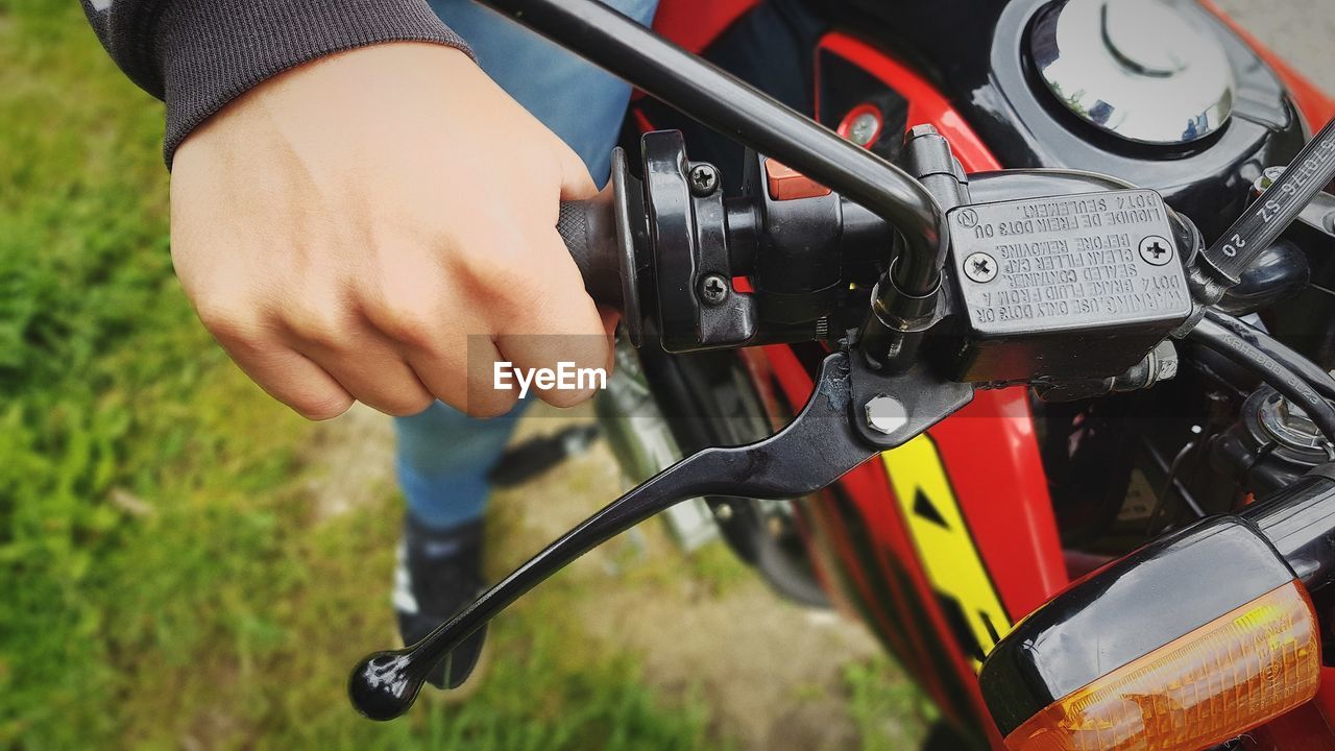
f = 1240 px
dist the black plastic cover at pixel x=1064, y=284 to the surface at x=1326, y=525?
4 inches
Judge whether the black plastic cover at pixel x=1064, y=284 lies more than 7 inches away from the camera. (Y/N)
Y
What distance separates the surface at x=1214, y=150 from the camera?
17 inches
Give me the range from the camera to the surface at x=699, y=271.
14 inches
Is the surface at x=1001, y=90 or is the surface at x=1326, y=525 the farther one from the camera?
the surface at x=1001, y=90
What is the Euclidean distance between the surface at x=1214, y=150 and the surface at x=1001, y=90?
3 inches
